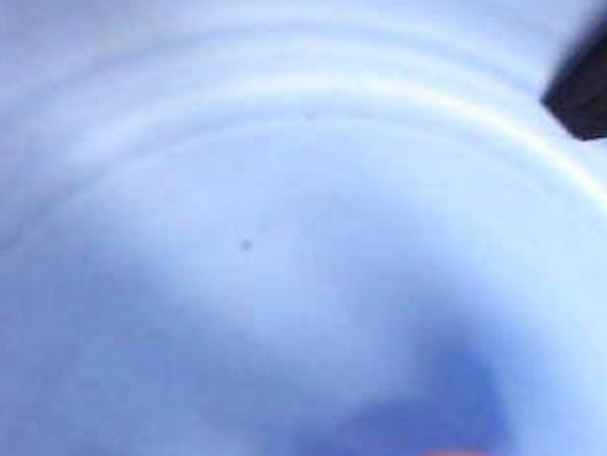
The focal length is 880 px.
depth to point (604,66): 13.5 centimeters
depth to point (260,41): 13.7 centimeters
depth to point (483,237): 15.1 centimeters
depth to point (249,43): 13.7 centimeters
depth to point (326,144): 14.5 centimeters
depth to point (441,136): 15.0 centimeters
